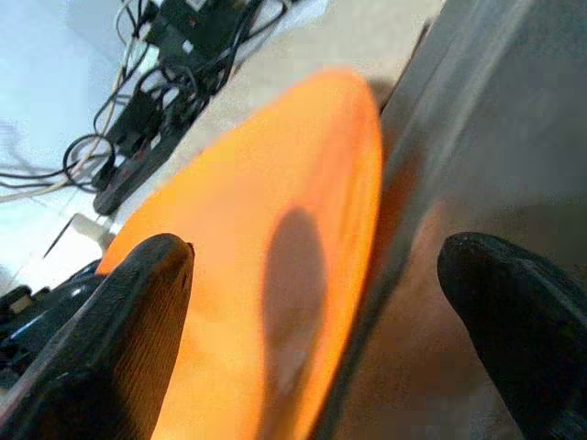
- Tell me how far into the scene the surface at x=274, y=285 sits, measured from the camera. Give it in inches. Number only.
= 5.6
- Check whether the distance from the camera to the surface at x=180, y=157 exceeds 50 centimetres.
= No
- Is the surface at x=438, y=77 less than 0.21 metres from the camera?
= Yes
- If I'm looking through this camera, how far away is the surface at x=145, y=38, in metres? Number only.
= 0.560
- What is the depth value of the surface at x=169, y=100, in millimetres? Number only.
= 518
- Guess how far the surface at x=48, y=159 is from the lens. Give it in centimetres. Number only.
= 64.7
